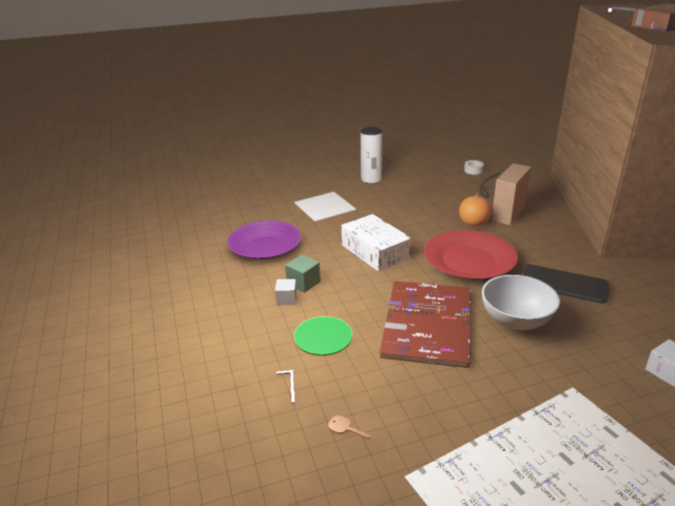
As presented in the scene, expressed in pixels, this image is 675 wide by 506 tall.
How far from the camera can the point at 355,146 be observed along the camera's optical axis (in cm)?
168.0

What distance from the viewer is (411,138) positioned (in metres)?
1.718

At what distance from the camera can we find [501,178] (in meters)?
1.227

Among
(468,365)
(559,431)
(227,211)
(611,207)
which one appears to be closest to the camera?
(559,431)

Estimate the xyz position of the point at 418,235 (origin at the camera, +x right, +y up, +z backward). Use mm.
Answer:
(171, 37, -1229)

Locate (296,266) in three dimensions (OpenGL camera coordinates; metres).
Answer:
(-0.074, -0.024, -1.058)

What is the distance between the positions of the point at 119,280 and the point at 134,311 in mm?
114

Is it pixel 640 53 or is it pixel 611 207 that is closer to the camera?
pixel 640 53

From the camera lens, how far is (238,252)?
1155mm

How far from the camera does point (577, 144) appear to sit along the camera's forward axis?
1.271m

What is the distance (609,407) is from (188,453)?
57.9cm

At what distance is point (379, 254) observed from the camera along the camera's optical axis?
43.11 inches

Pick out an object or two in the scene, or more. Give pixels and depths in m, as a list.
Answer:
- box (655, 17): 1.017 m
- coaster (323, 335): 0.951 m
- book (427, 325): 0.956 m
- plate (470, 254): 1.152 m

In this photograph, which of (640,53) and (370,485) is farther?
(640,53)

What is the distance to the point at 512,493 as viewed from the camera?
2.284ft

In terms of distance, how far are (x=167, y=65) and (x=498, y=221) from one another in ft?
6.135

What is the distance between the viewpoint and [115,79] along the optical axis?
2.392 m

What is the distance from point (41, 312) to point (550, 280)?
3.017 ft
